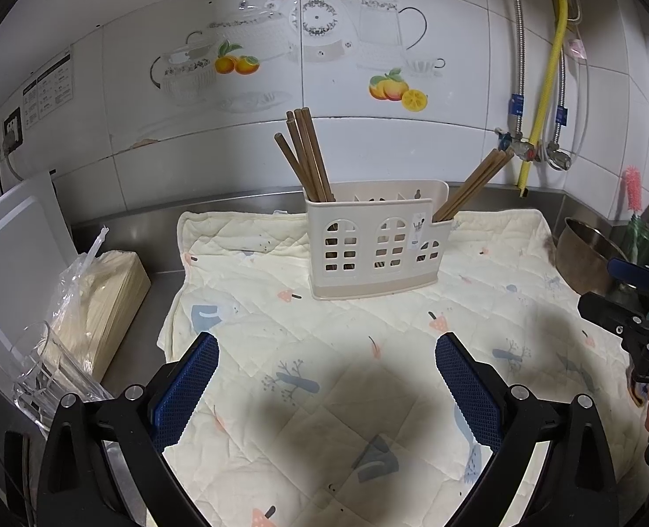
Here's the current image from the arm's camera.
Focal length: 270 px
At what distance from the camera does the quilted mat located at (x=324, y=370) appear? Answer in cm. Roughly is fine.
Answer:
27 centimetres, roughly.
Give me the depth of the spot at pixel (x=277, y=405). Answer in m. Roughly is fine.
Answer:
Around 0.24 metres.
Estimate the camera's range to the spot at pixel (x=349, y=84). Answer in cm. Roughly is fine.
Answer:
The camera is 33 centimetres from the spot at pixel (x=349, y=84).
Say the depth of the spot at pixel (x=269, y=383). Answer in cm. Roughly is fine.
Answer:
I'd say 26 centimetres.
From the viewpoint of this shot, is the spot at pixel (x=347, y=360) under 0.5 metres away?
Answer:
yep
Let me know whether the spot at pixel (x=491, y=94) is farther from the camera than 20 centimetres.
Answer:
yep
